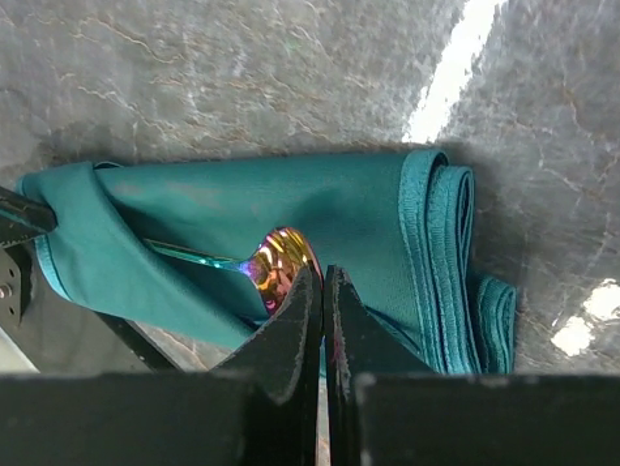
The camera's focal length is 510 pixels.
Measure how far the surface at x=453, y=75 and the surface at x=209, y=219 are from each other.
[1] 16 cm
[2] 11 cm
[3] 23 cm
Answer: 2
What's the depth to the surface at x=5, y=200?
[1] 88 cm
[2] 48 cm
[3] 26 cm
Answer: 3
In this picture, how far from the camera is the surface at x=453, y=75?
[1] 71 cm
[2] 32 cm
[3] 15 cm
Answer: 3
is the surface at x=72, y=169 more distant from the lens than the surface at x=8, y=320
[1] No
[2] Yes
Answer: 1
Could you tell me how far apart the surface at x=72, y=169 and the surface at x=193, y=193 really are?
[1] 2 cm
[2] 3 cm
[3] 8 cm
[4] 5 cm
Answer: 3
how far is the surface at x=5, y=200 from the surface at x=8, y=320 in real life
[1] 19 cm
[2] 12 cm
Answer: 1
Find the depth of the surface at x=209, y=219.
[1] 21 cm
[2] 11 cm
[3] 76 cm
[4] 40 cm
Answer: 1
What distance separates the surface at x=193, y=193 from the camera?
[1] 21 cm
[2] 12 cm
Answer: 1
